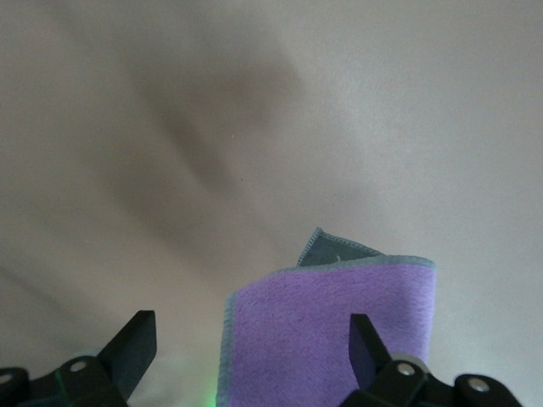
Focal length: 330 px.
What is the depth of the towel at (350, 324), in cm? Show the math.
True size ≈ 12.0 cm
Edges: (225, 313), (430, 331)
Size in pixels = √((430 - 225)² + (331 - 313)²) = 206 px
Distance from the camera = focal length × true size / size in pixels = 330 × 12.0 / 206 = 19.2 cm
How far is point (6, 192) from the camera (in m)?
0.368
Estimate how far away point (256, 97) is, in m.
0.323
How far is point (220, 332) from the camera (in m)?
0.549
